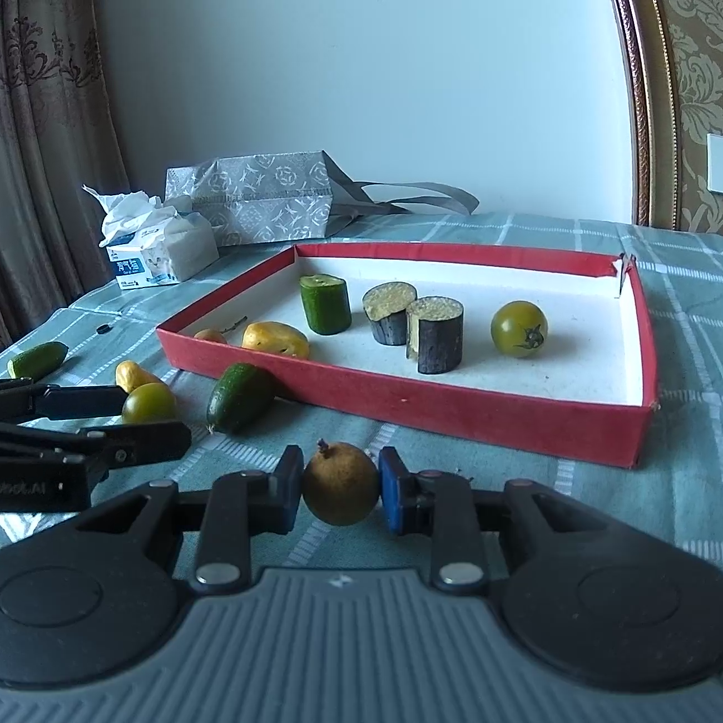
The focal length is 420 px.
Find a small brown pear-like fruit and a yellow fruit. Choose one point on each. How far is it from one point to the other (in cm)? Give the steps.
Small brown pear-like fruit: at (340, 480), depth ≈ 12.0 cm
Yellow fruit: at (272, 337), depth ≈ 25.9 cm
Difference in the image plane ≈ 6.4 cm
Depth difference = 25.9 - 12.0 = 13.9 cm
Total distance = √(difference in the image plane² + depth difference²) = √(6.4² + 13.9²) = 15.3 cm
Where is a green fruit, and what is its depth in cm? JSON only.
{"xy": [519, 327], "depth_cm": 22.0}
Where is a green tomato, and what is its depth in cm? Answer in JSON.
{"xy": [152, 402], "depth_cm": 21.2}
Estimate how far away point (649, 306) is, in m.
0.260
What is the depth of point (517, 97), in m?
0.551
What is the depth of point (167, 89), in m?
0.849
